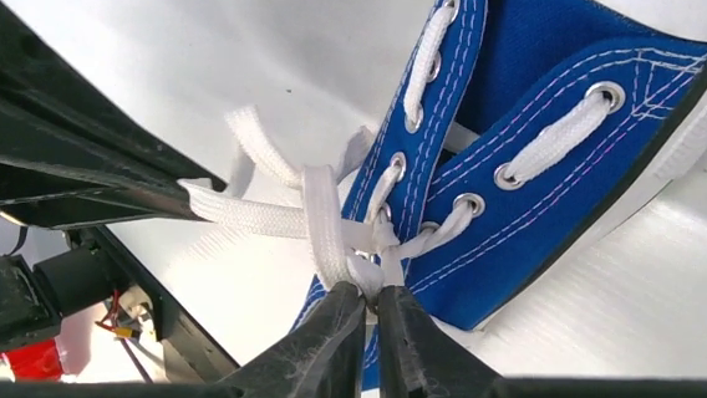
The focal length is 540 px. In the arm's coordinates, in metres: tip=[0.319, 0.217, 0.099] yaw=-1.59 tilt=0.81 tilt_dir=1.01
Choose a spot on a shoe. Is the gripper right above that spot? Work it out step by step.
Shoe: pixel (594, 50)
Where the gripper would land: (419, 258)
Gap right in the picture ~ 0.031 m
Gap up in the picture ~ 0.063 m
Picture right, in the arm's axes = (cos(yaw), sin(yaw)) = (cos(-1.59), sin(-1.59)) = (-0.019, -1.000)
Picture up, in the arm's axes = (-sin(yaw), cos(yaw)) = (1.000, -0.019)
Move = gap right * picture right + gap up * picture up = 0.031 * (-0.019, -1.000) + 0.063 * (1.000, -0.019) = (0.062, -0.032) m
Target = tip + move = (0.319, 0.217) + (0.062, -0.032) = (0.381, 0.185) m
Length of the move = sqrt(0.062**2 + (-0.032)**2) = 0.070 m
Lined up (within 0.02 m)? 0.070 >= 0.02, so no
